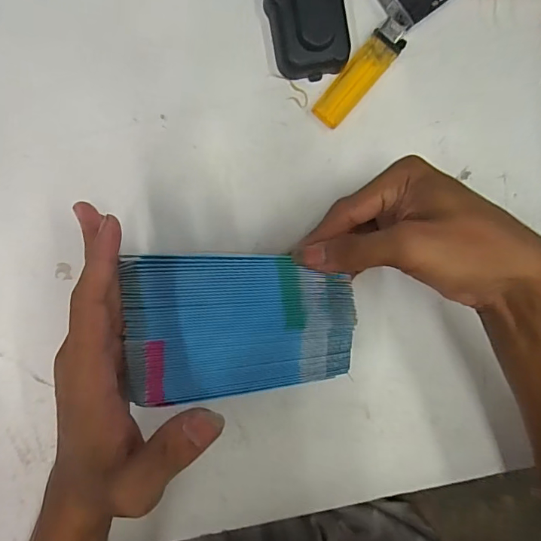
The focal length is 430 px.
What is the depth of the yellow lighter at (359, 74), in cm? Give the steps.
Edges: (402, 26), (320, 121)
True size ~ 9.0 cm
Size in pixels = sqrt((402 - 320)**2 + (121 - 26)**2) = 125 px
Depth = focal length * true size / size in pixels = 430 * 9.0 / 125 = 31.0 cm
